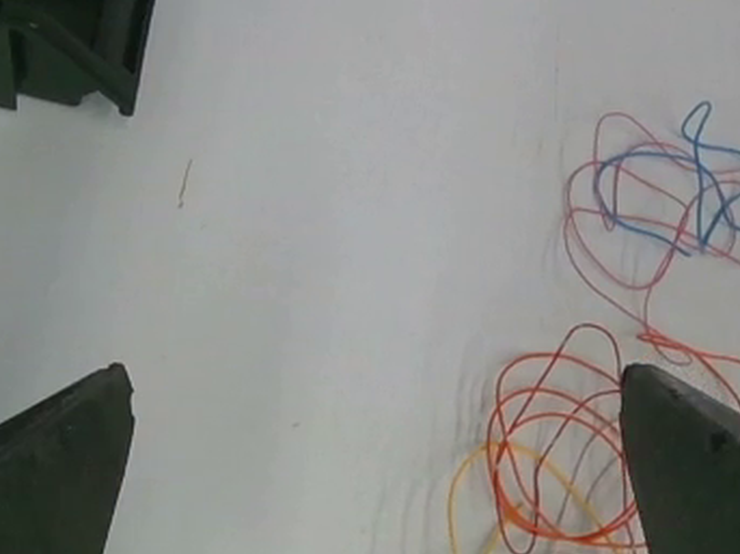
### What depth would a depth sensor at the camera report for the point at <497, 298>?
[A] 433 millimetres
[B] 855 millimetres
A

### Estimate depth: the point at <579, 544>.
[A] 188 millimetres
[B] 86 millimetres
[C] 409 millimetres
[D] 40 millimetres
C

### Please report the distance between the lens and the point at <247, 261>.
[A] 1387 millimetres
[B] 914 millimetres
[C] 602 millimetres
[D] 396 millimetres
D

